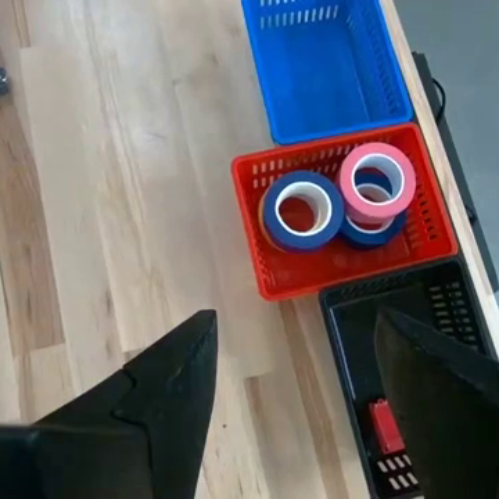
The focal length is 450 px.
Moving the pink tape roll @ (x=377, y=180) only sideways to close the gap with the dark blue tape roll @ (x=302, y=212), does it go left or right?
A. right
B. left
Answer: B
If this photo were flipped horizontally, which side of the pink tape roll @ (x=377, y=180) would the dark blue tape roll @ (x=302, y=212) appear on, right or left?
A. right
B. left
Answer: A
